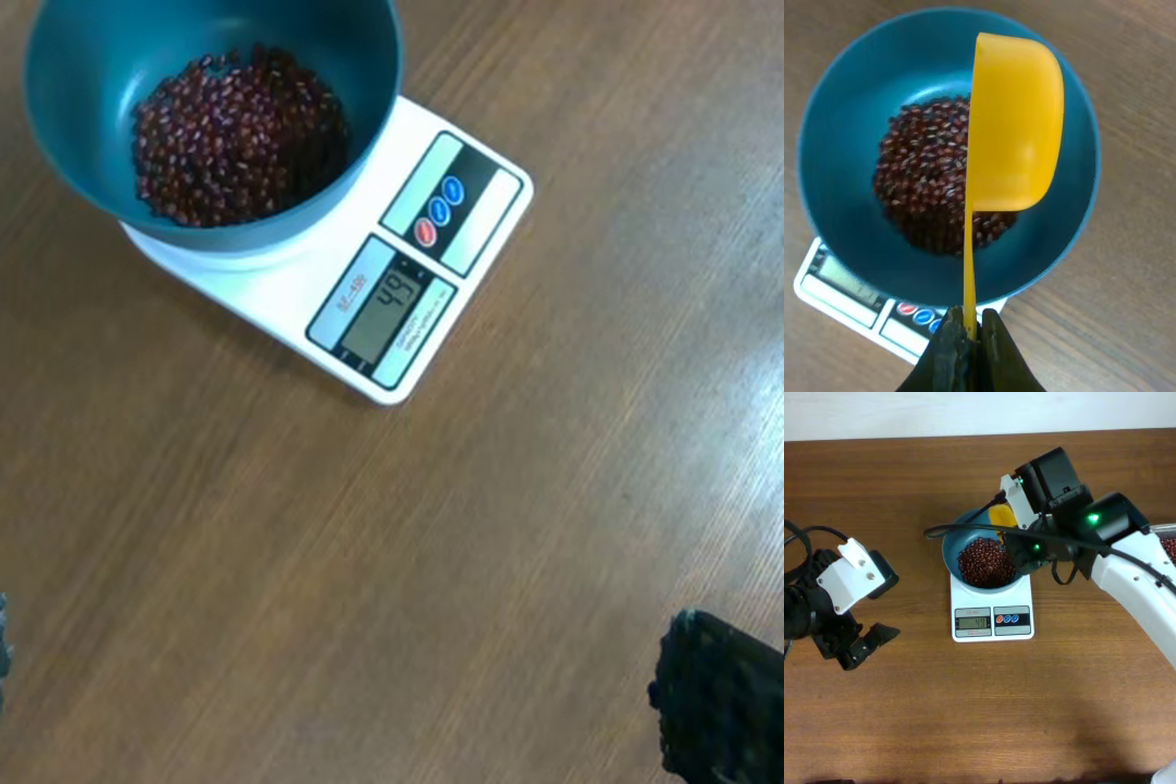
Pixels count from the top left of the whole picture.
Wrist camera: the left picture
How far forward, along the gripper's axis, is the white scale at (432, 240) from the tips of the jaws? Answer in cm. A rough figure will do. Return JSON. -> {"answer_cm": 31}
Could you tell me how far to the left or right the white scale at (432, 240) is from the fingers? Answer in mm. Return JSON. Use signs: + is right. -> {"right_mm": 47}
